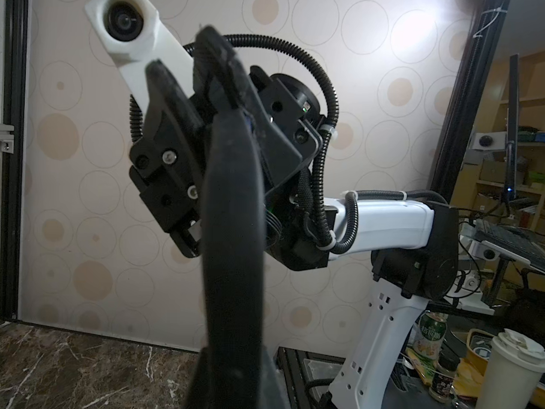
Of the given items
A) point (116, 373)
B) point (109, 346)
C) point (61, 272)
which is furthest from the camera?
point (61, 272)

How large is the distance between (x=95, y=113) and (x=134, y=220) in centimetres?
25.6

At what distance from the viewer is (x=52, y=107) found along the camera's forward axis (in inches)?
24.02

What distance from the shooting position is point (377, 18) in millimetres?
670

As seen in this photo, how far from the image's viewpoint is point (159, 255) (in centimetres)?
71.1

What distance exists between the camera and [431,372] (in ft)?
2.78

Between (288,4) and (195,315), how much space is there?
741 millimetres

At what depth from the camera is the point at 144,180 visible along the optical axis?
6.11 inches

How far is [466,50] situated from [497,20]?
2.56 inches

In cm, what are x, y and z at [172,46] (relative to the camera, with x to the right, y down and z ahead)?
(-6.1, -9.0, 16.5)

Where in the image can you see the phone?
(231, 229)

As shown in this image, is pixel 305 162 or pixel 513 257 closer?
pixel 305 162

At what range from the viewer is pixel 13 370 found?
1.672 feet

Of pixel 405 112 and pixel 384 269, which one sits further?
pixel 405 112

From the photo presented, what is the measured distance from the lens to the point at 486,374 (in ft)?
2.45

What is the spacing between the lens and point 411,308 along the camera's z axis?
16.49 inches

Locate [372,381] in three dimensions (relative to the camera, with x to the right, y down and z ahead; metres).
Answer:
(0.136, 0.233, 0.438)

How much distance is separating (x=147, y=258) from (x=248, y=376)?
73.7 cm
